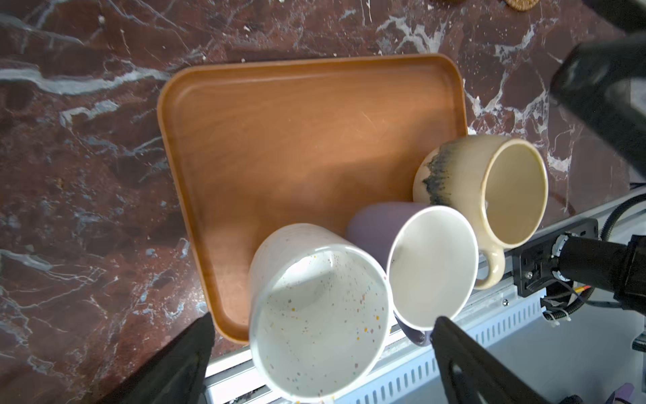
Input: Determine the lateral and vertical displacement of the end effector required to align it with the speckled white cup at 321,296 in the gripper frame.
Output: 0.2 centimetres right and 9.0 centimetres down
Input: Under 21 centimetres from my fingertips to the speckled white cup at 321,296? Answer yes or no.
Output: yes
